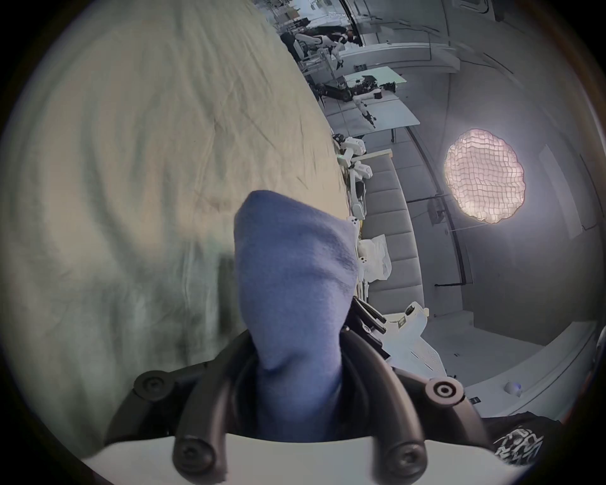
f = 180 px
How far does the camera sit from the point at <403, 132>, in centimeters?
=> 619.7
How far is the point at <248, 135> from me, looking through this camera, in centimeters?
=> 17.1
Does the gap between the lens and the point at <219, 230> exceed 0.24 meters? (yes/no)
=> No.
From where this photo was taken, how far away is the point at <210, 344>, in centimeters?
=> 9.8
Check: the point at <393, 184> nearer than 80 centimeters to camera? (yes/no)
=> No.
